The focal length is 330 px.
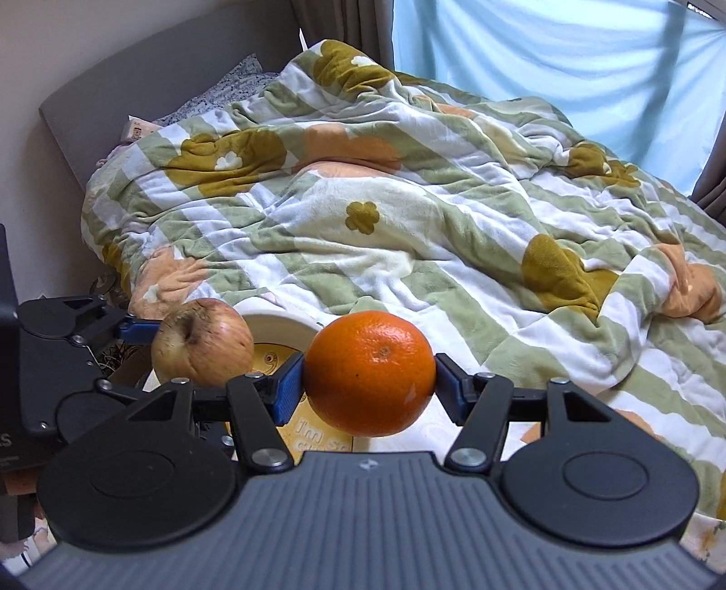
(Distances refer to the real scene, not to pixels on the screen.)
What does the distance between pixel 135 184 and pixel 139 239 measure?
14.4 centimetres

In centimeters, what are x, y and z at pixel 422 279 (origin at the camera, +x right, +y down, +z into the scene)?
(9.1, 0.1, 54.7)

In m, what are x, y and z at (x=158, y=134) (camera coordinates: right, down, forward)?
(-0.558, -0.388, 0.724)

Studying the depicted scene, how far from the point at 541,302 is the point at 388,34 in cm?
111.2

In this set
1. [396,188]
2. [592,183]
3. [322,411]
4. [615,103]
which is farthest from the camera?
[615,103]

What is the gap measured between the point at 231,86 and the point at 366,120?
62.7 cm

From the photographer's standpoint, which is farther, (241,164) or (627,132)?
(627,132)

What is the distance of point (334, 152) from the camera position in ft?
2.36

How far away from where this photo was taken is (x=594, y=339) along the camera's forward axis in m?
0.38

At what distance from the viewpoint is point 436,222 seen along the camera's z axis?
572 mm

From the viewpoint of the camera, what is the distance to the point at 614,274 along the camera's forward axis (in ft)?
1.67

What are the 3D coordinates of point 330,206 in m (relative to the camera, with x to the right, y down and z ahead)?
(-0.066, -0.134, 0.615)

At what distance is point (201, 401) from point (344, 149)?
702mm

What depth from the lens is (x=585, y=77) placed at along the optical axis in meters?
0.82

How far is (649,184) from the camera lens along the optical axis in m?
0.64

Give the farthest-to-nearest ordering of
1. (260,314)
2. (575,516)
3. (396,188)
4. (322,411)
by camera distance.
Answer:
1. (396,188)
2. (260,314)
3. (322,411)
4. (575,516)

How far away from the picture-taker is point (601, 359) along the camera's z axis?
358 mm

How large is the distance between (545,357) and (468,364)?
0.11 m

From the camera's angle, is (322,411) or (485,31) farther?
(485,31)

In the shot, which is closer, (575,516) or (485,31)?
(575,516)

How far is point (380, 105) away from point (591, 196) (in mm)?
542

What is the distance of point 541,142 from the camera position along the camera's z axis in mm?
731

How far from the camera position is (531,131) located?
76.8 cm
